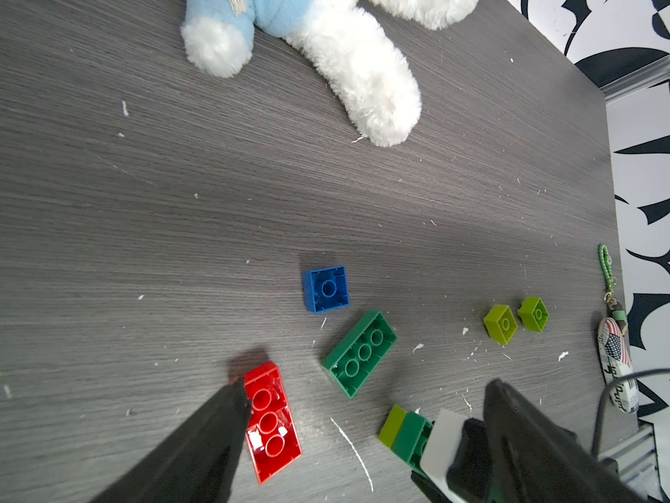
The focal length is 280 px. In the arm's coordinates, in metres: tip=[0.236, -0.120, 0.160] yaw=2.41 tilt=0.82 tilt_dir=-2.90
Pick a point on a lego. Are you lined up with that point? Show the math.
Lego: pixel (349, 364)
Going straight down, the gripper lands at: (262, 343)
Gap right in the image ≈ 0.069 m
Gap up in the image ≈ -0.019 m
Image right, in the arm's axes = (cos(yaw), sin(yaw)) = (cos(2.41), sin(2.41)) = (-0.744, 0.668)
Image up, in the arm's axes = (-sin(yaw), cos(yaw)) = (-0.668, -0.744)
Move = gap right · image right + gap up · image up = 0.069 · (-0.744, 0.668) + (-0.019) · (-0.668, -0.744) = (-0.039, 0.060) m
New position = tip + move = (0.236, -0.120) + (-0.039, 0.060) = (0.197, -0.060) m
Distance to move = √((-0.039)² + 0.060²) = 0.072 m
Lined up (within 0.02 m)? 0.072 ≥ 0.02, so no
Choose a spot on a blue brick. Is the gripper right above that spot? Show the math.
Blue brick: pixel (324, 283)
Going straight down, the gripper lands at: (262, 343)
Gap right in the image ≈ 0.041 m
Gap up in the image ≈ 0.043 m
Image right, in the arm's axes = (cos(yaw), sin(yaw)) = (cos(2.41), sin(2.41)) = (-0.744, 0.668)
Image up, in the arm's axes = (-sin(yaw), cos(yaw)) = (-0.668, -0.744)
Move = gap right · image right + gap up · image up = 0.041 · (-0.744, 0.668) + 0.043 · (-0.668, -0.744) = (-0.059, -0.005) m
New position = tip + move = (0.236, -0.120) + (-0.059, -0.005) = (0.177, -0.125) m
Distance to move = √((-0.059)² + (-0.005)²) = 0.059 m
Lined up (within 0.02 m)? 0.059 ≥ 0.02, so no
